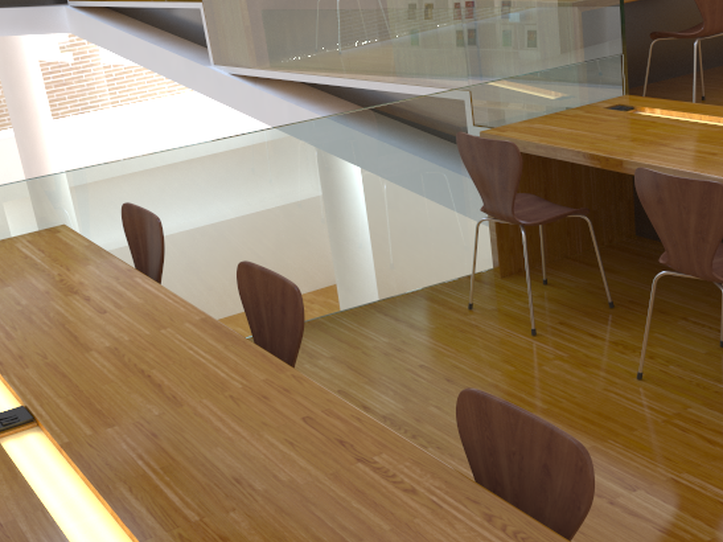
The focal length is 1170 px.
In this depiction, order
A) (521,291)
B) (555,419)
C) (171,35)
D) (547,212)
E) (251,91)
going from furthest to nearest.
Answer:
1. (171,35)
2. (251,91)
3. (521,291)
4. (547,212)
5. (555,419)

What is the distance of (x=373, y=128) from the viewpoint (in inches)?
180

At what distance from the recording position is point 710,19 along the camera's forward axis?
5296 millimetres

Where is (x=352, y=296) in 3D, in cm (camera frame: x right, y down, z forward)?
(-4, 10, 469)

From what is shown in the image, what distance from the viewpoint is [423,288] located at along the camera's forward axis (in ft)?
15.8

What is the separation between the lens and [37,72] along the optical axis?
1282cm

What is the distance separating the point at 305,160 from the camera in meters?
4.48

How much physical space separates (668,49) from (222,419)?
4.77m

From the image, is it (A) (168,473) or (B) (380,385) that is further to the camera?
(B) (380,385)

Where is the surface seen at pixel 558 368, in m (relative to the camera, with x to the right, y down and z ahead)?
(0.65, 0.32, 3.86)

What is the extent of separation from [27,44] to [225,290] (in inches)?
357

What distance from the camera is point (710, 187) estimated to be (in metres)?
3.19

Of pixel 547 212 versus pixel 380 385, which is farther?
pixel 547 212

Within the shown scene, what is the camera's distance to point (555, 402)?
11.8 feet

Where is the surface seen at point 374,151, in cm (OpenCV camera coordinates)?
(5, -46, 459)

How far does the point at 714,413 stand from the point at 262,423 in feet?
5.41

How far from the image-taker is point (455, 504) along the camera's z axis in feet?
6.19

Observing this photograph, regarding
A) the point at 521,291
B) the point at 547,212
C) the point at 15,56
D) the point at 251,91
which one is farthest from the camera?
the point at 15,56

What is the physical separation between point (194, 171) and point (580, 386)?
1611 mm

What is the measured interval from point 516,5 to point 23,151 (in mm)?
8669

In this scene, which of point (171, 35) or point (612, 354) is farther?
point (171, 35)

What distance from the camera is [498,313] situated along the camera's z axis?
442cm

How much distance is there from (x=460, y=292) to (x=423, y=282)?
0.59 ft
